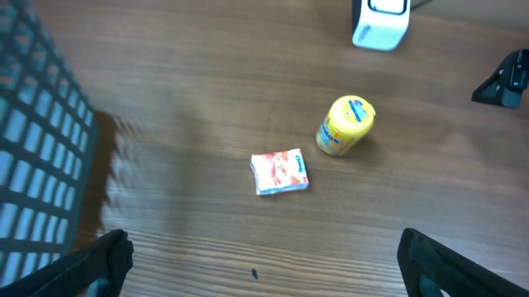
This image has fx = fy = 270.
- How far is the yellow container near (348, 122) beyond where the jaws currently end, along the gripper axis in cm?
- 25 centimetres.
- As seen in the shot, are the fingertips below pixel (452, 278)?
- No.
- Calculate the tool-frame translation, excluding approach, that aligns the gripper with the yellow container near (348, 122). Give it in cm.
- 11 centimetres to the right, then 5 centimetres down.
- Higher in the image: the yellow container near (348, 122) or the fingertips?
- The yellow container near (348, 122).
